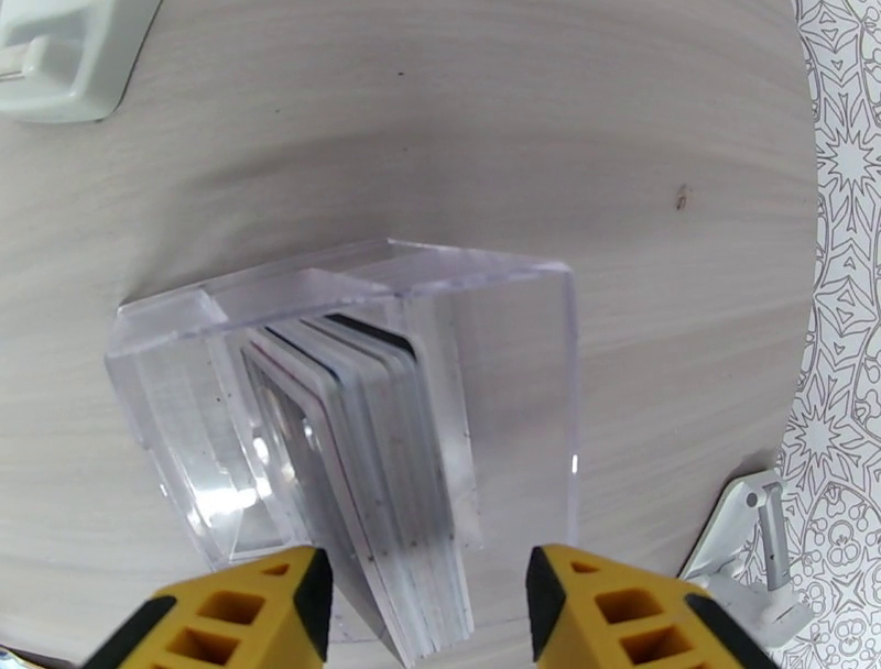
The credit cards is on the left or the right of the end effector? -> Left.
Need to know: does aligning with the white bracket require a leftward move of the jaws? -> Nope.
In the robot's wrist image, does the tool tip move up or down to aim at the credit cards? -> Up.
